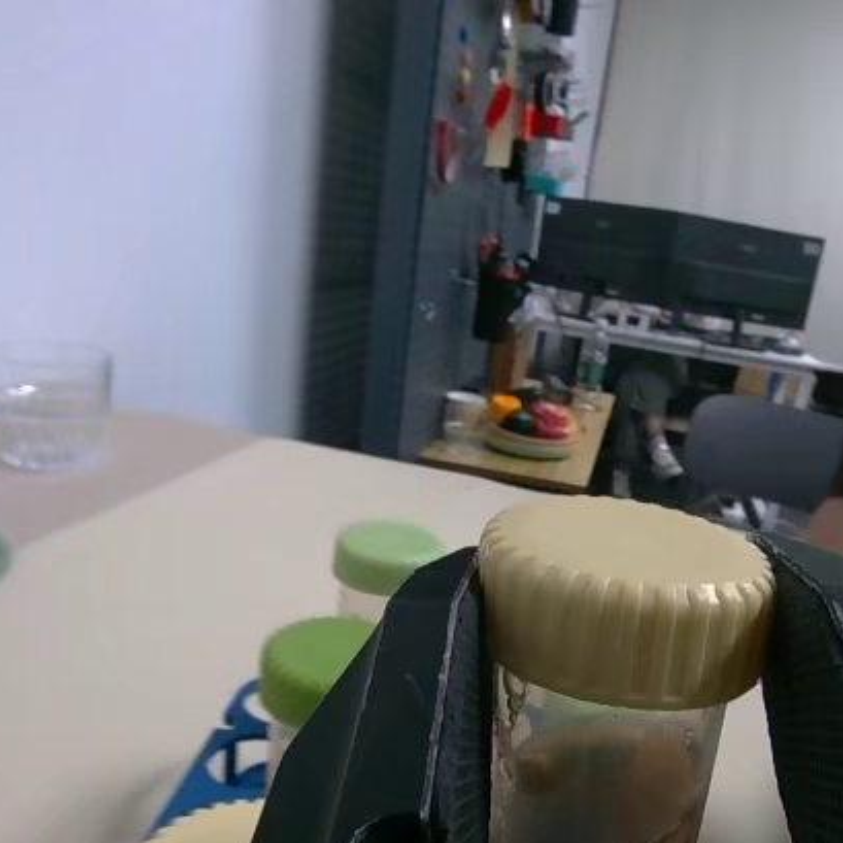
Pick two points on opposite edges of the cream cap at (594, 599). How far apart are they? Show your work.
True span ≈ 2.9 cm
Endpoints: (482, 583), (768, 624)
Span in the image = √((768 − 482)² + (624 − 583)²) = 289 px
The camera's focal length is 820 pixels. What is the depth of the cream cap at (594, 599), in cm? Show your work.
Distance = focal length × true span / span in the image = 820 × 2.9 / 289 = 8.2 cm
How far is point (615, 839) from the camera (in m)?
0.085
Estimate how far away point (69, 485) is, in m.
0.571
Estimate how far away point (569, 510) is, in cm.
9.9
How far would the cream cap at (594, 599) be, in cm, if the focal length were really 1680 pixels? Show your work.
Distance = focal length × true span / span in the image = 1680 × 2.9 / 289 = 16.9 cm
